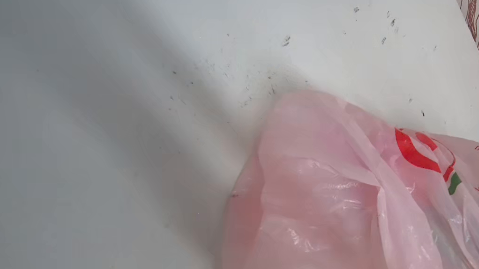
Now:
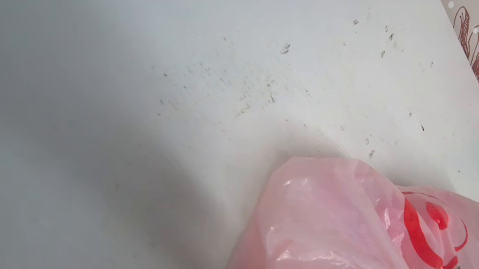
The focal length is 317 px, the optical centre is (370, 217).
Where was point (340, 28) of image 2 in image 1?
[341, 17]
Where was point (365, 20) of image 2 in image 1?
[366, 7]
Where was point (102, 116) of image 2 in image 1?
[121, 112]
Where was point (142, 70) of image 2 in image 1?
[154, 68]
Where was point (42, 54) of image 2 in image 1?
[69, 59]
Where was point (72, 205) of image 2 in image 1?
[99, 190]
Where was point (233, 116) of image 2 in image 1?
[236, 108]
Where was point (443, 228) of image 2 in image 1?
moved
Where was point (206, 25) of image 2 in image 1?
[211, 22]
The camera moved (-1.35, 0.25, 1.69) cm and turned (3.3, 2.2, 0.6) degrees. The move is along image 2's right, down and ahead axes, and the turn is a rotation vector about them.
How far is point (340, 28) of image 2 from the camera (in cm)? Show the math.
In image 1: (341, 17)
Lens distortion: small, but non-square pixels can throw off triangulation
Depth by eye: about 28.0 cm
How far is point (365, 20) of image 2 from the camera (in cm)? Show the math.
In image 1: (366, 7)
Lens distortion: small, but non-square pixels can throw off triangulation
Depth by eye: about 31.4 cm
